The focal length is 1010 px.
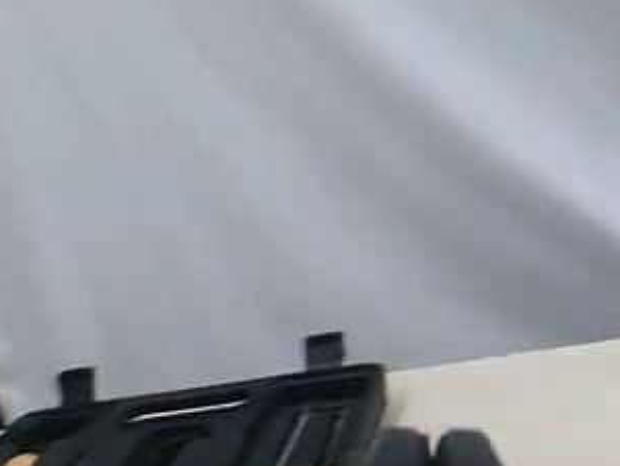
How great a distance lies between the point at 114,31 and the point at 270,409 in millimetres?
514

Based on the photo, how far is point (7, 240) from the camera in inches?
46.36

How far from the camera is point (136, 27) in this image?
3.382 feet

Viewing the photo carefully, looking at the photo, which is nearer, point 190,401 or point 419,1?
point 190,401

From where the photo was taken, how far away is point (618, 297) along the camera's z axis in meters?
1.01

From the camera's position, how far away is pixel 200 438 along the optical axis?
648 millimetres

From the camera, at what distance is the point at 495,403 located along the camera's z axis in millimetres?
631

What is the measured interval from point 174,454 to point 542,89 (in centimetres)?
51.3

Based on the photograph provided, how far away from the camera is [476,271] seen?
3.436ft

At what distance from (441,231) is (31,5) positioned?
1.532ft

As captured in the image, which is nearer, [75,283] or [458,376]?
[458,376]

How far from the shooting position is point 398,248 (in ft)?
3.49

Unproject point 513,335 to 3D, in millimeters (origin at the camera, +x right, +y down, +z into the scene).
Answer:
(216, 108, 1061)

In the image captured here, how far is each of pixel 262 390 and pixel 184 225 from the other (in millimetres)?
450

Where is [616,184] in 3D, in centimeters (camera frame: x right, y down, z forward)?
(29.7, -4.7, 96.4)

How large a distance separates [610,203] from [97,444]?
0.55 metres

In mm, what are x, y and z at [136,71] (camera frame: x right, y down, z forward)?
(-173, -163, 1051)

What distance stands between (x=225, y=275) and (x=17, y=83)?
291 mm

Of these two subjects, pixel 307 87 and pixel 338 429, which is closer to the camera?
pixel 338 429

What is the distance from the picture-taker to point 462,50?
95.6cm

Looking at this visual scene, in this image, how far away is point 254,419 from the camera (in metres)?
0.65
